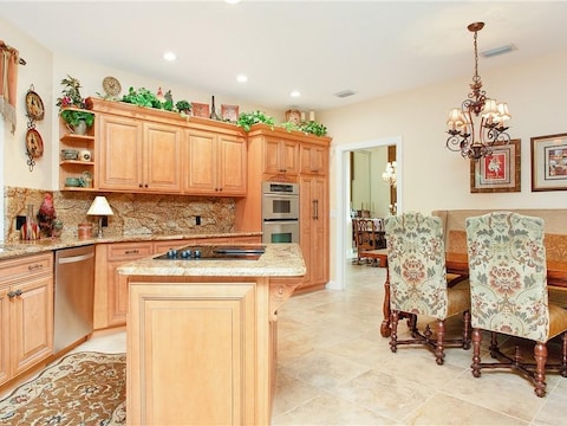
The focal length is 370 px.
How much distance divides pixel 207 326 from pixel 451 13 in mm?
2924

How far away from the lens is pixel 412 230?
2.92m

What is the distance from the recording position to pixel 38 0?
2612 millimetres

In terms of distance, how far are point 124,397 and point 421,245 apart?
7.61 ft

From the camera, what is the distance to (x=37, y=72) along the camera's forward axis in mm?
3259

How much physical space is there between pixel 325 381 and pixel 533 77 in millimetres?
3597

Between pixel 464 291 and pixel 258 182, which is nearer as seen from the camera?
pixel 464 291

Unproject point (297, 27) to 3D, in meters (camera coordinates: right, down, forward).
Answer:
(0.11, -1.54, 3.09)

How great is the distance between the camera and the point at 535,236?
2.34m

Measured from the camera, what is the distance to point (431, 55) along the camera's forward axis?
3681 millimetres

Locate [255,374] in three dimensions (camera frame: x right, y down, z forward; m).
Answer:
(-0.13, 0.77, 1.75)

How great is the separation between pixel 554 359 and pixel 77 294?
12.5 feet

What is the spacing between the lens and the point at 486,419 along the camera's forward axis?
82.9 inches

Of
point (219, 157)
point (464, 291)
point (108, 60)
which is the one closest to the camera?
point (464, 291)

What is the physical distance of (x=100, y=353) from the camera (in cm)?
292

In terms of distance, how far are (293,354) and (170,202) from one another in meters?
2.35

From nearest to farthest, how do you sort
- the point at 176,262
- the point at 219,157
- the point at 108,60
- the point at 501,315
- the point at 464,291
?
the point at 176,262 < the point at 501,315 < the point at 464,291 < the point at 108,60 < the point at 219,157

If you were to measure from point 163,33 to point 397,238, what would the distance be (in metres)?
2.62

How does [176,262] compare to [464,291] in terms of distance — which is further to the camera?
[464,291]

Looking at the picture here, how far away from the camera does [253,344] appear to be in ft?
5.70

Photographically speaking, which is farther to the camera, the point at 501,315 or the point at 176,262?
the point at 501,315

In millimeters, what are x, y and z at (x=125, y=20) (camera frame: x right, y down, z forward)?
(-1275, -1549, 2913)

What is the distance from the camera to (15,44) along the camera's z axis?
2.99m
